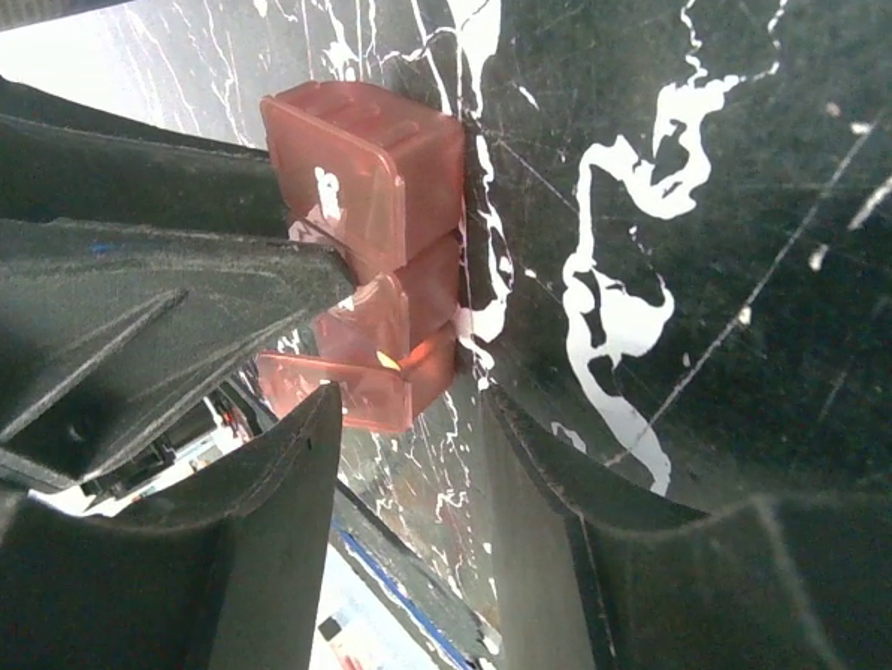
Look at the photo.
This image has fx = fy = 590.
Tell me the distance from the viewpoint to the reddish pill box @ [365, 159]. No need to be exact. 0.11 meters
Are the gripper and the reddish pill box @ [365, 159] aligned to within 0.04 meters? no
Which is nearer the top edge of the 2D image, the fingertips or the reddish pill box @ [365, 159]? the reddish pill box @ [365, 159]
